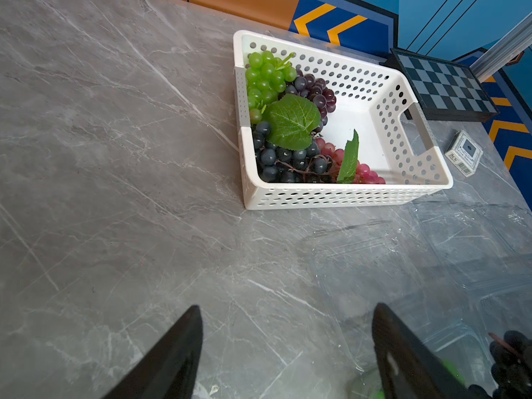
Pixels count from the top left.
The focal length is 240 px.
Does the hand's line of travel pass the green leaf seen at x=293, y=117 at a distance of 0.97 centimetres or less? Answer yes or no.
no

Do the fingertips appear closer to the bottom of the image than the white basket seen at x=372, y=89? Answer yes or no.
yes

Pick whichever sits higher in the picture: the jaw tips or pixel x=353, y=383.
the jaw tips

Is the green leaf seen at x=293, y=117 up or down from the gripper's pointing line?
up

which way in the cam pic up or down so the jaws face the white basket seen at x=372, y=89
up

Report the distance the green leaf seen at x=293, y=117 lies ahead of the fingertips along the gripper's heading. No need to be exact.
23 centimetres

